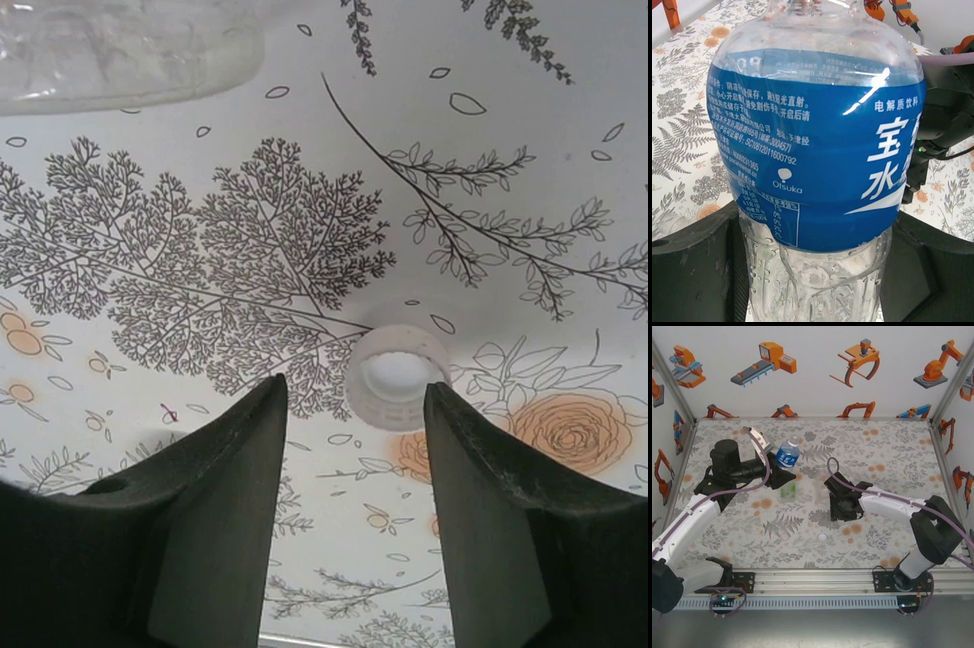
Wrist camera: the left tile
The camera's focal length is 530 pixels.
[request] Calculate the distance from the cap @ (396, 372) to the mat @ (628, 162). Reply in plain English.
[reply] In the real scene, the cap @ (396, 372) and the mat @ (628, 162) are separated by 8 centimetres, point to point.
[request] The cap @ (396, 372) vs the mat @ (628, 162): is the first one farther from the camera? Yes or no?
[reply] yes
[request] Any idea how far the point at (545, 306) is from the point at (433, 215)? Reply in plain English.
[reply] The distance from the point at (545, 306) to the point at (433, 215) is 4 centimetres.
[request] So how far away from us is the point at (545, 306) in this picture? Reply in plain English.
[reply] The point at (545, 306) appears at a camera distance of 14 centimetres.
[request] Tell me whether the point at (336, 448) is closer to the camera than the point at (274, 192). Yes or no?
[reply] no
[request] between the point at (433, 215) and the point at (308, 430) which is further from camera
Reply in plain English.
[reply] Of the point at (433, 215) and the point at (308, 430), the more remote from the camera is the point at (308, 430).
